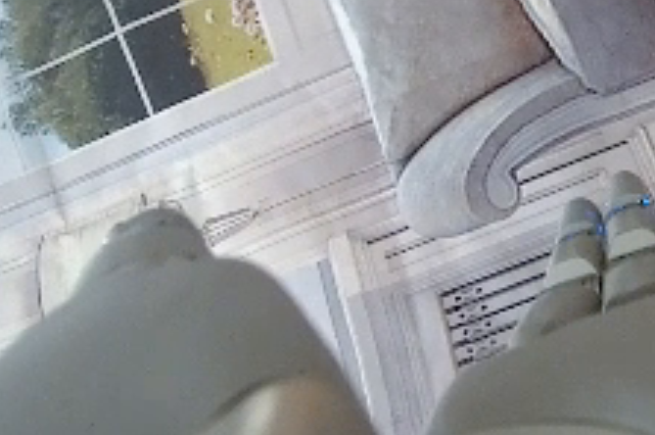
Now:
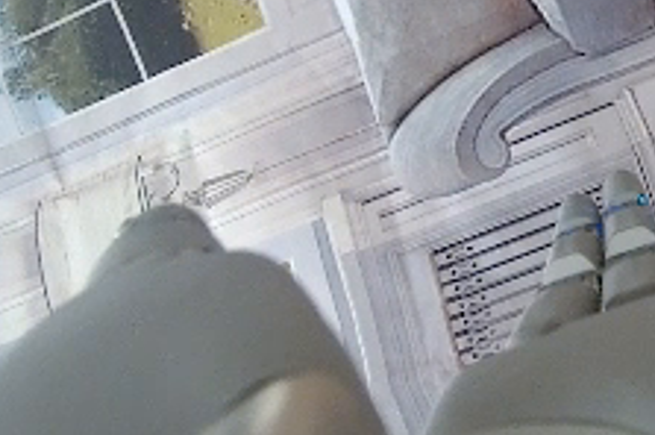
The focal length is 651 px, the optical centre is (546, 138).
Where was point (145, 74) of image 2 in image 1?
[151, 110]
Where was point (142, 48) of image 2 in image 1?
[148, 83]
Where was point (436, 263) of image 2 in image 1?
[444, 305]
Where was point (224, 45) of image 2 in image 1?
[232, 81]
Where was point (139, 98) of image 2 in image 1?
[145, 133]
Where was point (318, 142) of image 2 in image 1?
[324, 180]
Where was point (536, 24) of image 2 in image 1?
[547, 61]
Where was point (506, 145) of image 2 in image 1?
[516, 184]
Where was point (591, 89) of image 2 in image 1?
[603, 127]
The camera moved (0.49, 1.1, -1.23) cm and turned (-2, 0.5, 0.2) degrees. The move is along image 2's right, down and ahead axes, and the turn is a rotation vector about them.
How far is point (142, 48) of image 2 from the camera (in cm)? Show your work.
In image 1: (148, 83)
Lens distortion: small, but non-square pixels can throw off triangulation
Estimated depth ≈ 58.0 cm
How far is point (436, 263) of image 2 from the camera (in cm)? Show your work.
In image 1: (444, 305)
Lens distortion: small, but non-square pixels can throw off triangulation
Estimated depth ≈ 54.0 cm
